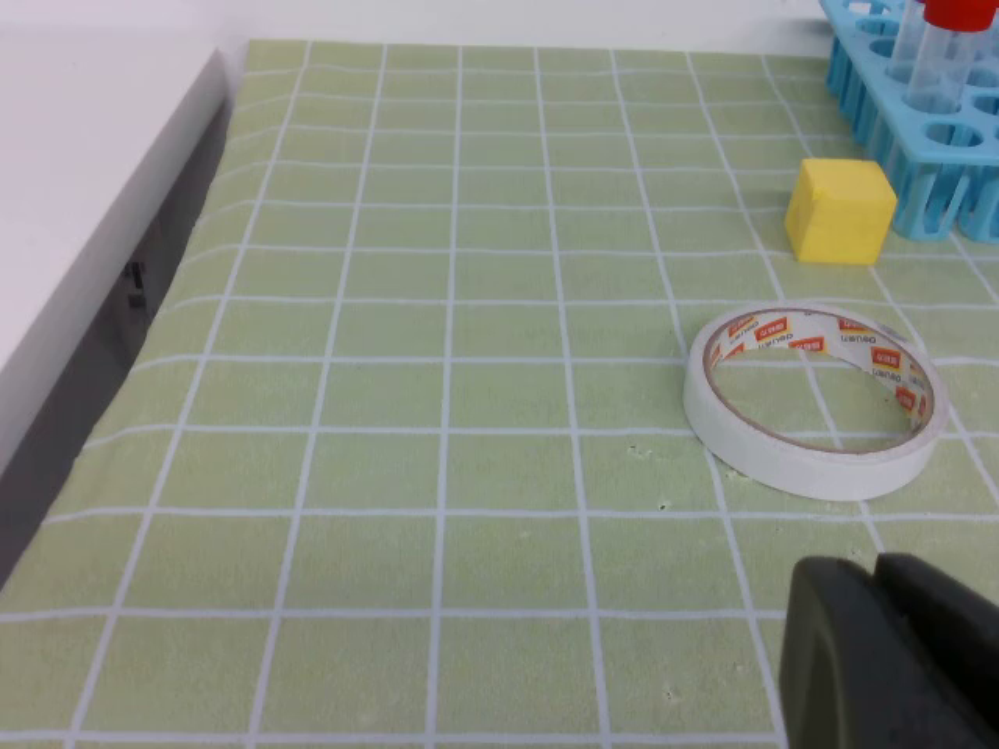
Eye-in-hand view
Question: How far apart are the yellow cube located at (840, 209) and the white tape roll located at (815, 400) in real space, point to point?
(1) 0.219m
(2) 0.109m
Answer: (2)

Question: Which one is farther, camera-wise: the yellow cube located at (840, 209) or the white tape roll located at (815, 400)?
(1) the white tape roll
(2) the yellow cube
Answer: (2)

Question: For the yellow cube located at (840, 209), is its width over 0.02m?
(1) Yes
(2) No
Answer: (1)

